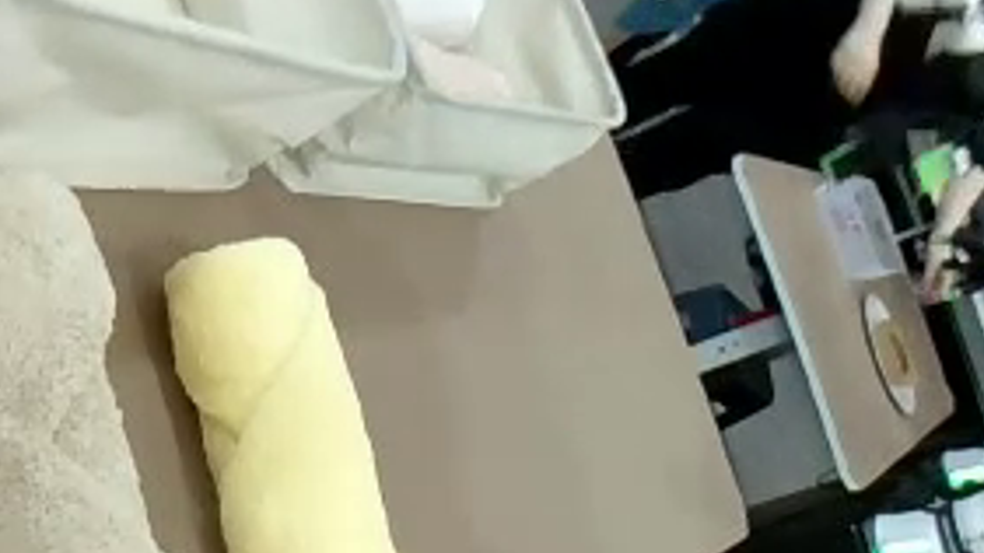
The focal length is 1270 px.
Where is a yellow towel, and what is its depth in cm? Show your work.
Pixel: (250, 323)
Edges: (219, 487), (368, 447)
Span in pixels = √((368 − 219)² + (487 − 447)²) = 154 px
Actual span ≈ 7.2 cm
Depth = focal length × actual span / span in pixels = 1270 × 7.2 / 154 = 59.4 cm
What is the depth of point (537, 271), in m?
1.00
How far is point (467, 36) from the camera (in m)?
0.94
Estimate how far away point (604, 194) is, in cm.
118.2
